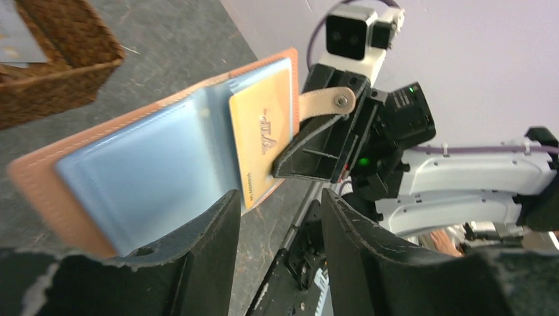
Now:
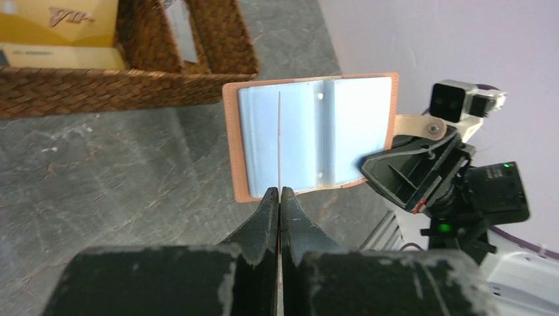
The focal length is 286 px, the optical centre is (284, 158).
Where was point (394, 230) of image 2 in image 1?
hidden
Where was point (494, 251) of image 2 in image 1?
[408, 169]
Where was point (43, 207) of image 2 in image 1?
out of view
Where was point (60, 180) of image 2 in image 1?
out of view
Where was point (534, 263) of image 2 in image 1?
[440, 165]
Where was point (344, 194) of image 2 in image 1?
hidden
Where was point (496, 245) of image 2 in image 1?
[408, 162]
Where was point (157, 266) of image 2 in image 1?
on the gripper
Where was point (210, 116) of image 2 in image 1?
[88, 119]
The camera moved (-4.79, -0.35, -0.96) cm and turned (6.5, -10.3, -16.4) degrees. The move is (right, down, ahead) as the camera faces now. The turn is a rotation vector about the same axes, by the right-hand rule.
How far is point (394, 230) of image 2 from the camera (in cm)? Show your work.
Match in image 1: hidden, so can't triangulate
Depth ≈ 74.6 cm
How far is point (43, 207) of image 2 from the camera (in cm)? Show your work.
Match in image 1: out of view, so can't triangulate
Depth ≈ 21.0 cm
